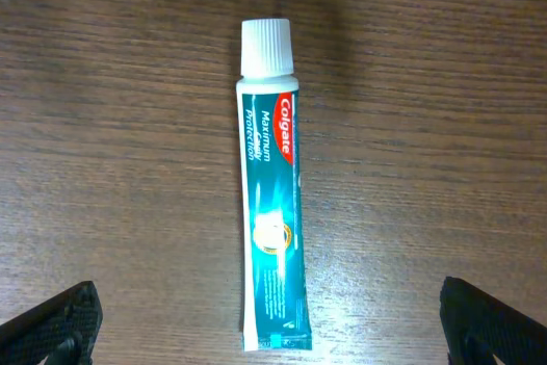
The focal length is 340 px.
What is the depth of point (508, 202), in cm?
15.2
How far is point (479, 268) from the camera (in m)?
0.162
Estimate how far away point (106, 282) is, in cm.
15.7
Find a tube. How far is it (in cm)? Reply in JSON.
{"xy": [277, 323], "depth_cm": 15.3}
